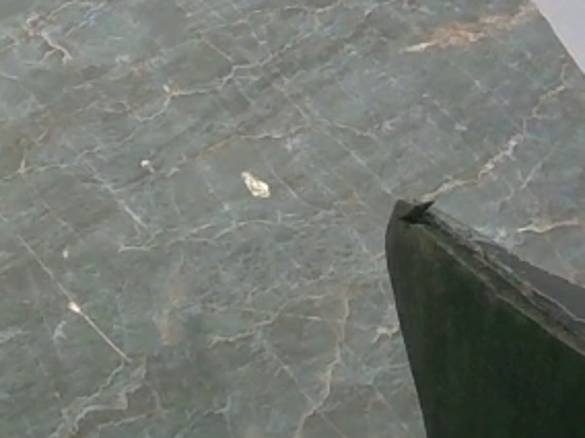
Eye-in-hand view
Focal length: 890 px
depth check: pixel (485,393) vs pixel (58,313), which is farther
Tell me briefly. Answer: Of pixel (485,393) and pixel (58,313), the one farther from the camera is pixel (58,313).
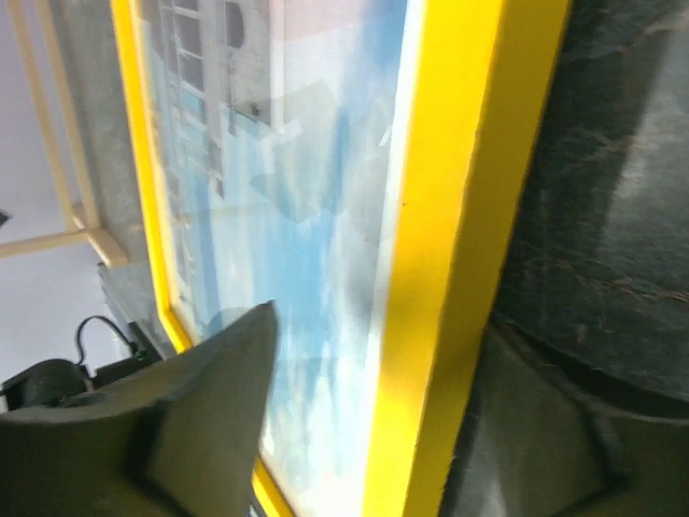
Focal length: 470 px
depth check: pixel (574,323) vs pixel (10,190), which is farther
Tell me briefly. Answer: Of pixel (574,323) and pixel (10,190), the one farther from the camera is pixel (10,190).
